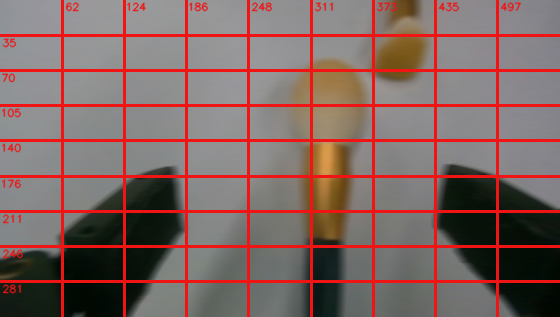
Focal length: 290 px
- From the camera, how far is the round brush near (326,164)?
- 137 mm
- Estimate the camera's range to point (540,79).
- 193 mm
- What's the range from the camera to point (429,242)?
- 153 mm
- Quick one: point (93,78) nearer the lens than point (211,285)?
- No
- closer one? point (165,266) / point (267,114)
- Point (165,266)
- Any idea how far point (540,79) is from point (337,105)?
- 160 mm
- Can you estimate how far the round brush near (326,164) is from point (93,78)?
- 156 mm
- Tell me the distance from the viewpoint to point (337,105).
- 140 mm
